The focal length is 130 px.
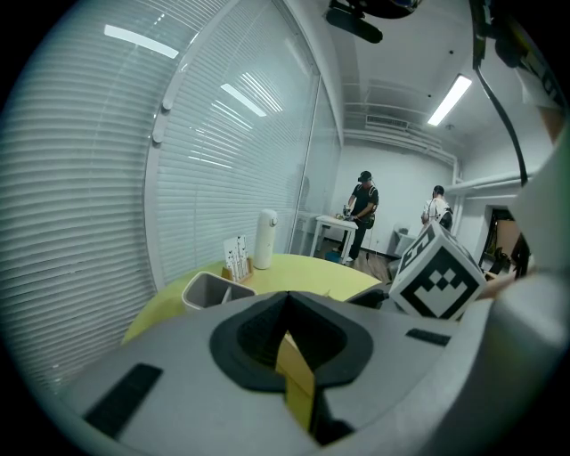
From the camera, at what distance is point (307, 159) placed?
3.727ft

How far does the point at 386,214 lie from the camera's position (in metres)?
2.65

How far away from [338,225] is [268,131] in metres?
1.43

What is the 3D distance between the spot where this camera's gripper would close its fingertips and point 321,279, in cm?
39.4

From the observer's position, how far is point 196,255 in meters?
0.48

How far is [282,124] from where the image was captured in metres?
0.71

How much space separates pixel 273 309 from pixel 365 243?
3372 millimetres

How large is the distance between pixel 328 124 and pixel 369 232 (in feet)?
7.93

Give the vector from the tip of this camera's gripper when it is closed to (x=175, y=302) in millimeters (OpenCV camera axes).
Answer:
(-263, 121, 122)

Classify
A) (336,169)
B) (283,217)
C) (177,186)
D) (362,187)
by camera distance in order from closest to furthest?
(177,186) < (283,217) < (362,187) < (336,169)

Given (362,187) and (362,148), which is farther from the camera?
(362,148)

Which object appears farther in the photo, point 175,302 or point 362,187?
point 362,187

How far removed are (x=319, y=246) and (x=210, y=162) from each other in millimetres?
2428

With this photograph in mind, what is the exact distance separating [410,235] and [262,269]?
10.394 feet

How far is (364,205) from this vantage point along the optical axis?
2.12 meters

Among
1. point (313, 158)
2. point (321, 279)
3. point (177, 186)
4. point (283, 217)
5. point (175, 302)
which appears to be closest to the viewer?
point (175, 302)

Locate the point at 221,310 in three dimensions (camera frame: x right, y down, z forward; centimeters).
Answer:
(-4.1, 5.3, 7.3)

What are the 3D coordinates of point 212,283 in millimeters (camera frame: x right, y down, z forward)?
(-160, 125, 259)

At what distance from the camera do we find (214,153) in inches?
16.95

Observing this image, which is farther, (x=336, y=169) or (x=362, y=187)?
(x=336, y=169)

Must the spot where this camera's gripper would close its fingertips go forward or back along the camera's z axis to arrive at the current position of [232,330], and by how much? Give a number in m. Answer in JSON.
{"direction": "back", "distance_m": 0.057}

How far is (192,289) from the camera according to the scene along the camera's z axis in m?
0.20

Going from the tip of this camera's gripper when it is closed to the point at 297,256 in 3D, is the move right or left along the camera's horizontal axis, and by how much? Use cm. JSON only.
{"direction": "right", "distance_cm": 4.3}

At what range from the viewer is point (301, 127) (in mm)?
906

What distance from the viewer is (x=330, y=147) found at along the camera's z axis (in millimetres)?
1812

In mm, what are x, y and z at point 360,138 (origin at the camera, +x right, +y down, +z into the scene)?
(1660, -1976, 2463)

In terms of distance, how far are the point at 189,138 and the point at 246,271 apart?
466mm
